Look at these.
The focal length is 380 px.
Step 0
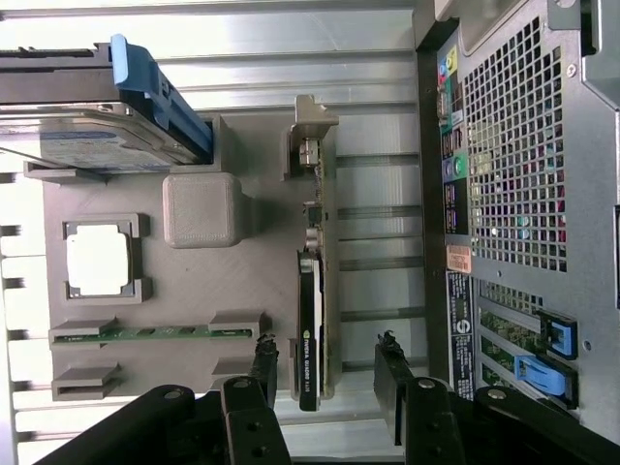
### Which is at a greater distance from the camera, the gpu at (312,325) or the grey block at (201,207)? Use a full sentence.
Out of the gpu at (312,325) and the grey block at (201,207), the one further from the camera is the gpu.

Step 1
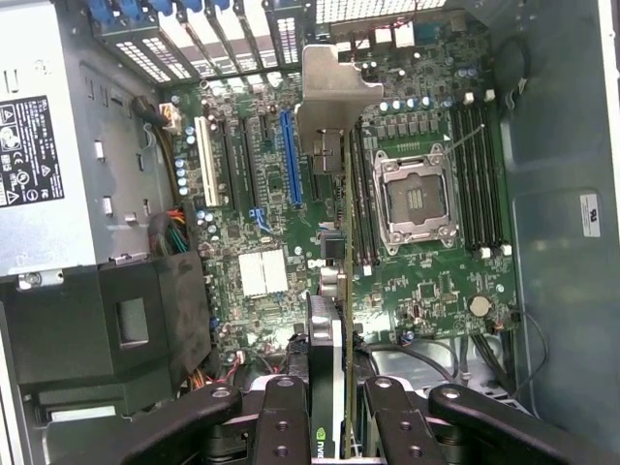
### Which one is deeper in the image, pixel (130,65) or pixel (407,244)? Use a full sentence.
Seen from the camera, of pixel (407,244) and pixel (130,65) the further one is pixel (407,244).

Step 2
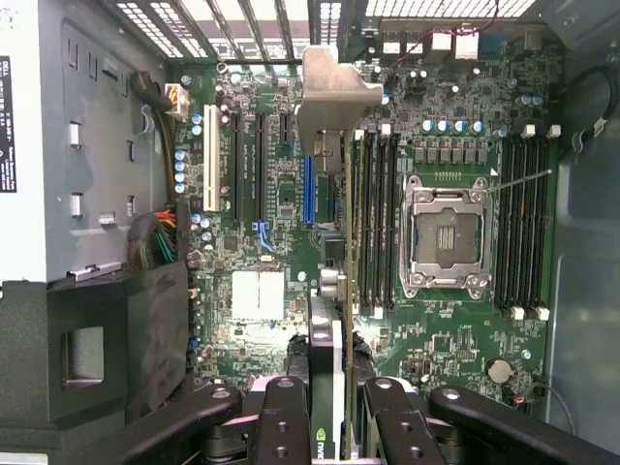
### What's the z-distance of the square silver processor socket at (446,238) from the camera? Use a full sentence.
The square silver processor socket at (446,238) appears at a camera distance of 32.0 cm.

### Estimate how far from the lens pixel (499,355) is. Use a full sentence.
Pixel (499,355) has a depth from the camera of 32.8 cm.

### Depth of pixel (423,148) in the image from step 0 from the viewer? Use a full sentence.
The camera is separated from pixel (423,148) in the image from step 0 by 27.6 cm.

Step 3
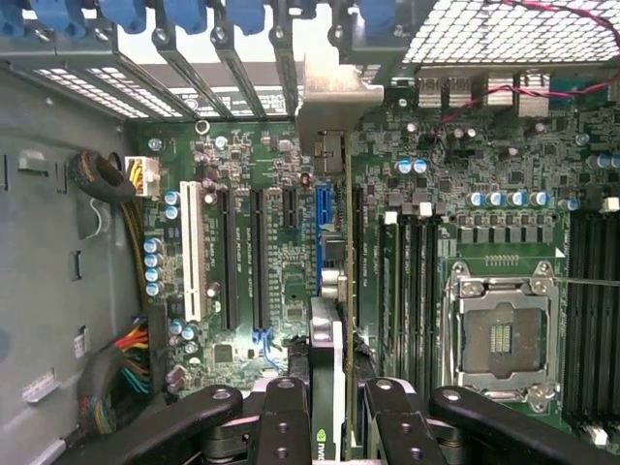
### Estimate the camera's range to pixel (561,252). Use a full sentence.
Pixel (561,252) lies at roughly 24.6 cm from the camera.

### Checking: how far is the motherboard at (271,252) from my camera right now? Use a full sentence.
The picture puts the motherboard at (271,252) at a depth of 24.6 cm.

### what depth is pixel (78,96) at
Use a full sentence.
Pixel (78,96) has a depth from the camera of 17.6 cm.

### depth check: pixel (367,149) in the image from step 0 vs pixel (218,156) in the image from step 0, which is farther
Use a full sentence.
Out of pixel (367,149) in the image from step 0 and pixel (218,156) in the image from step 0, the one further from the camera is pixel (367,149) in the image from step 0.

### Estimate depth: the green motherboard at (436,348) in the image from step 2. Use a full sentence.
The range from the camera to the green motherboard at (436,348) in the image from step 2 is 32.9 cm.

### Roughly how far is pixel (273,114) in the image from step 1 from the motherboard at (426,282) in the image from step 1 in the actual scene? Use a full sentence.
The real-world distance between pixel (273,114) in the image from step 1 and the motherboard at (426,282) in the image from step 1 is approximately 22.5 cm.

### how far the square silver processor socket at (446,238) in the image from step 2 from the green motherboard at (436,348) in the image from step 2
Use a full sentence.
distance from the square silver processor socket at (446,238) in the image from step 2 to the green motherboard at (436,348) in the image from step 2 is roughly 9.5 cm

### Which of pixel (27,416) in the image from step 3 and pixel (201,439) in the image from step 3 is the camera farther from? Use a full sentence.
Between pixel (201,439) in the image from step 3 and pixel (27,416) in the image from step 3, the one that lies farther from the camera is pixel (27,416) in the image from step 3.

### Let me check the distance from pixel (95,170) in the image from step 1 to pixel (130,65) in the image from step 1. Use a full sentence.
The distance of pixel (95,170) in the image from step 1 from pixel (130,65) in the image from step 1 is about 11.9 cm.

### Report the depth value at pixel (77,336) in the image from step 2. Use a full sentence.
As far as I can tell, pixel (77,336) in the image from step 2 is 20.2 cm from the camera.

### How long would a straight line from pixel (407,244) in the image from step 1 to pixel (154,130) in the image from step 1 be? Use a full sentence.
The real-world distance between pixel (407,244) in the image from step 1 and pixel (154,130) in the image from step 1 is approximately 26.3 cm.

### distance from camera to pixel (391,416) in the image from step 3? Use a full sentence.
In camera coordinates, pixel (391,416) in the image from step 3 has a depth of 9.1 cm.

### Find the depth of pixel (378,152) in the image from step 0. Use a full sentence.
In camera coordinates, pixel (378,152) in the image from step 0 has a depth of 29.3 cm.

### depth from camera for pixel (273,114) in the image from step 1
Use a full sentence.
Pixel (273,114) in the image from step 1 appears at a camera distance of 37.4 cm.

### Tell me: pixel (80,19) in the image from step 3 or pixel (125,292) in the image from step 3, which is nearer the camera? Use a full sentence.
Of pixel (80,19) in the image from step 3 and pixel (125,292) in the image from step 3, the camera is closer to pixel (80,19) in the image from step 3.

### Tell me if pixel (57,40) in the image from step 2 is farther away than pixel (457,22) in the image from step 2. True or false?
False.

